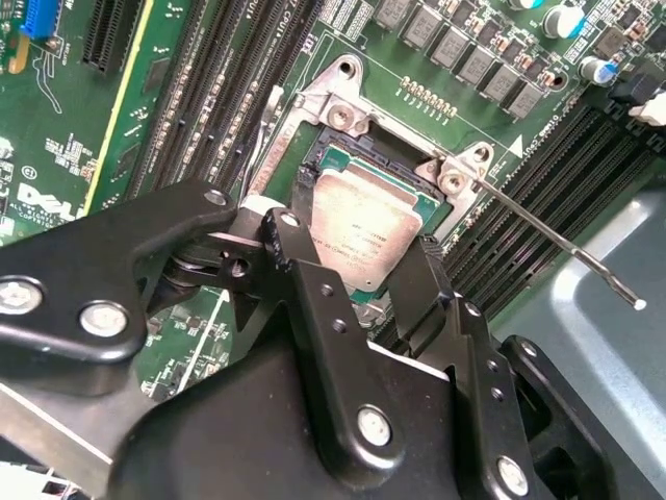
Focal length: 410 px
Looking at the spot at (464, 353) and the spot at (569, 360), the camera sits closer to the spot at (464, 353).
Seen from the camera, the spot at (352, 128) lies at a depth of 5.5 in.
The distance separating the spot at (424, 118) and the spot at (464, 353) is roughly 3.2 in.
The depth at the spot at (261, 96) is 5.3 in.
distance from the spot at (261, 96) to the spot at (352, 128) is roughly 1.2 in
The spot at (569, 360) lies at a distance from the spot at (476, 153) of about 3.4 in.
From the viewpoint of this photo, the spot at (476, 153) is 5.8 in away.
